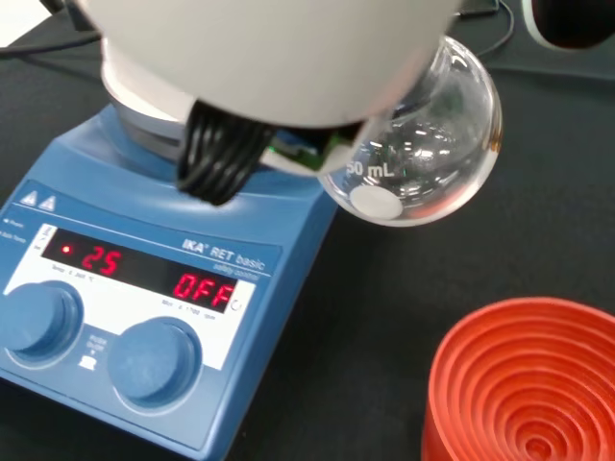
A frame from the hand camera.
Need depth of pixel 158,280 from the camera. In centimeters, please. Reply in plain English.
Pixel 158,280 has a depth from the camera of 27 cm.

Need to know if pixel 60,85 is further from the camera than pixel 511,338. Answer yes or no.
yes

Can you tell if pixel 5,74 is closer to the camera than pixel 20,133? Answer yes or no.
no

Say the depth of pixel 295,194. In centimeters, please. Reply in plain English.
Along the camera's viewing axis, pixel 295,194 is 29 cm out.

what depth is pixel 83,357 at
In centimeters, please. Reply in plain English.
The range from the camera to pixel 83,357 is 26 cm.

